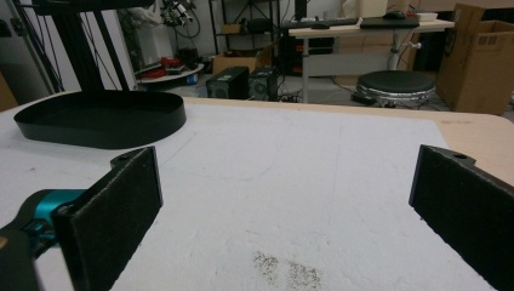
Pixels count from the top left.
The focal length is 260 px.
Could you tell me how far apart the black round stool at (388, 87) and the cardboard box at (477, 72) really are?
37.9 in
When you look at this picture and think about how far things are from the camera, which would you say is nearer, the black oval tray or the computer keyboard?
the black oval tray
